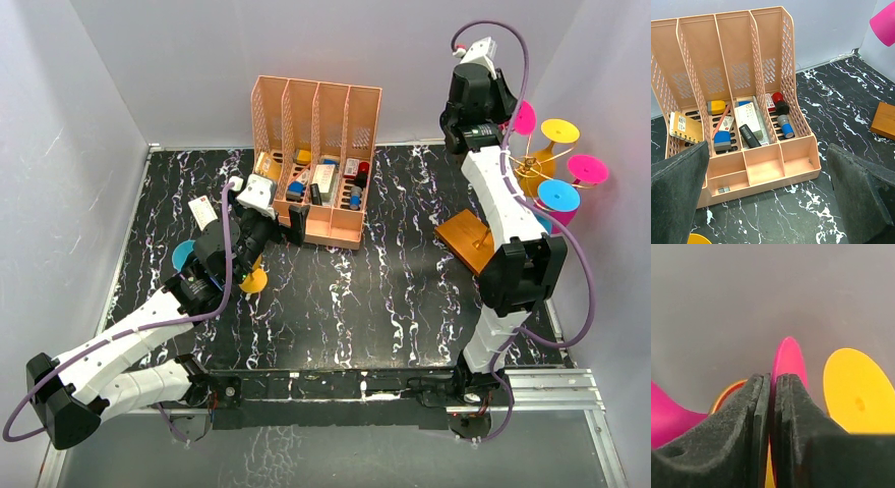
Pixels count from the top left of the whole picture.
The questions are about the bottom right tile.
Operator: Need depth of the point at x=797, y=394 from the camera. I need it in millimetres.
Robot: 116 millimetres.
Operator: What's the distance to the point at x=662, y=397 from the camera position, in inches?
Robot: 7.4 inches.
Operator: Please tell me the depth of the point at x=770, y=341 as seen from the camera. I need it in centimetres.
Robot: 38.6 centimetres.
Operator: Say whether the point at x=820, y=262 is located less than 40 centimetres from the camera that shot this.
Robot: Yep.
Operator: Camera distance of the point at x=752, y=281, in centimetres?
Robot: 37.7 centimetres.
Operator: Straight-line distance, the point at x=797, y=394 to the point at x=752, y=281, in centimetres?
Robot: 27.9 centimetres.
